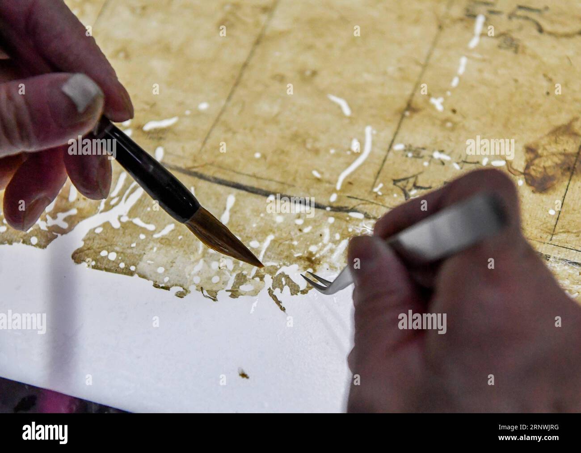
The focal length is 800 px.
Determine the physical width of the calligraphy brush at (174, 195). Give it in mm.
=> 10 millimeters
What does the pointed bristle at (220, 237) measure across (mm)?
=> 9 millimeters
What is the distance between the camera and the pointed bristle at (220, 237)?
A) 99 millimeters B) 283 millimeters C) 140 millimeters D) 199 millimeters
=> B
